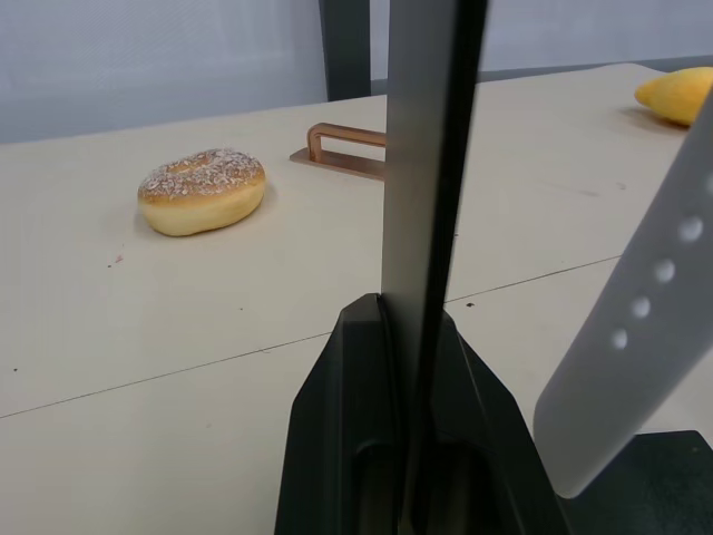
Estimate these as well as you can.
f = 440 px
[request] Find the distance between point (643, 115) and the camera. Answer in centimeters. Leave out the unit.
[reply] 47.0
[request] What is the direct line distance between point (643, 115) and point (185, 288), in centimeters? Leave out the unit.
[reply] 50.0
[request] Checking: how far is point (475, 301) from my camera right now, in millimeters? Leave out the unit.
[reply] 233
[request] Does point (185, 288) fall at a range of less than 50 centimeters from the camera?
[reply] Yes
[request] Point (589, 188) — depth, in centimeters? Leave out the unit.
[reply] 33.8
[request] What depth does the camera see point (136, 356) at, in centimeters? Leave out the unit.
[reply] 21.4
